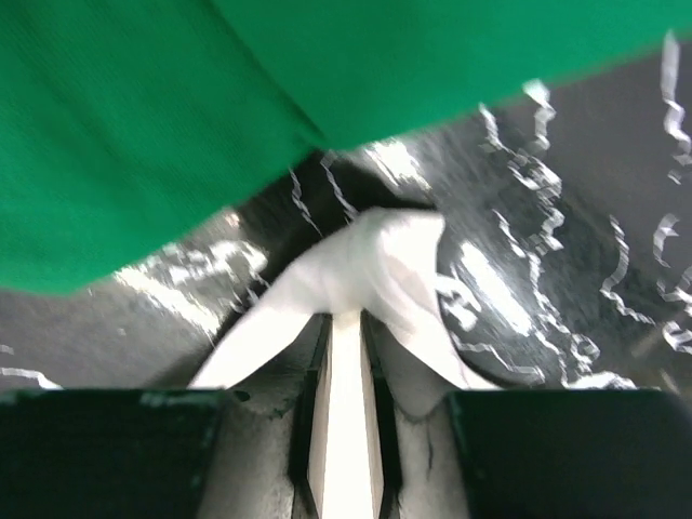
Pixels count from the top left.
(1) Is the separation between the green t-shirt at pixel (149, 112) and the tool tip below 5.7 cm?
Solution: no
